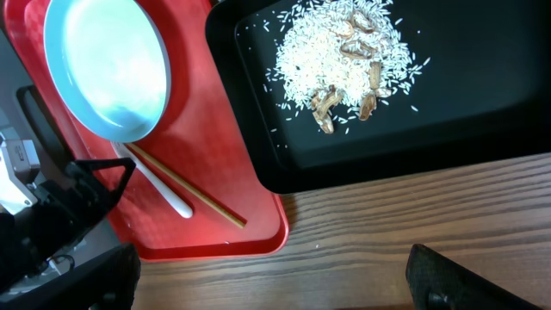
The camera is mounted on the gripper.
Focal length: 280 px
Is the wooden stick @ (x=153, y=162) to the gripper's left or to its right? left
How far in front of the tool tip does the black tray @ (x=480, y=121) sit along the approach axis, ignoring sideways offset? Approximately 15.7 centimetres.
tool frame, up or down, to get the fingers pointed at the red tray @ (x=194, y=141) For pointing at the red tray @ (x=194, y=141), the required vertical shift in the gripper frame is down.
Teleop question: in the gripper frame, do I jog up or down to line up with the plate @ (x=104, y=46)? To aim directly at the plate @ (x=104, y=46), the end effector must shift, in its own frame, up.
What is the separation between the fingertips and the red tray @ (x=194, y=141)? roughly 27.4 centimetres
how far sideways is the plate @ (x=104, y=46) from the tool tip Roughly 20.6 centimetres to the left for the plate @ (x=104, y=46).
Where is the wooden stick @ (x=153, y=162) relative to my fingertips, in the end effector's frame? The hand-frame displacement from the fingertips to the wooden stick @ (x=153, y=162) is 16.1 centimetres to the left, 9.3 centimetres down and 26.1 centimetres forward.
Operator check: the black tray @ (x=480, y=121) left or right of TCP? Hmm, right.
